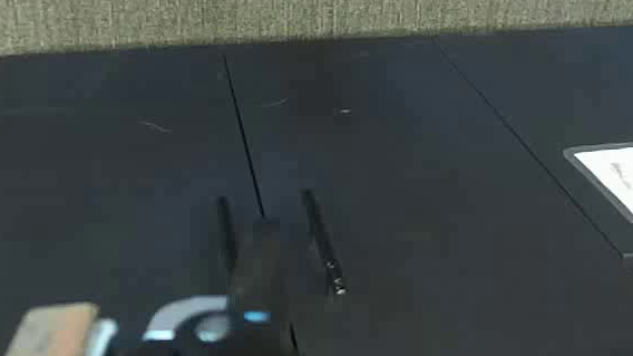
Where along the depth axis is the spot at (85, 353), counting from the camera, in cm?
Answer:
That's 10.9cm.
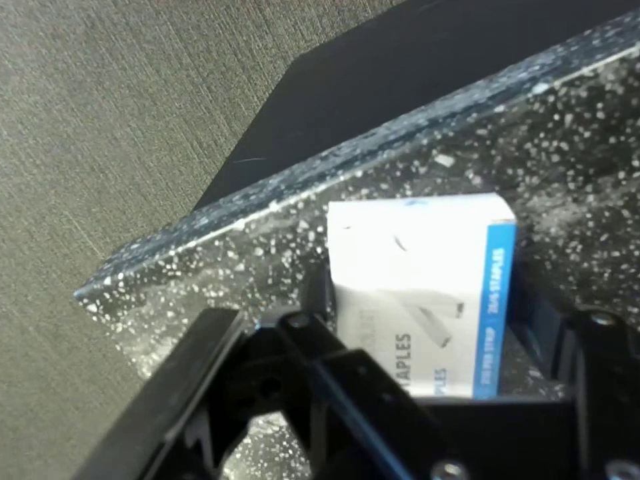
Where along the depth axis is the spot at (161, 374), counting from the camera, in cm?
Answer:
That's 10.1cm.
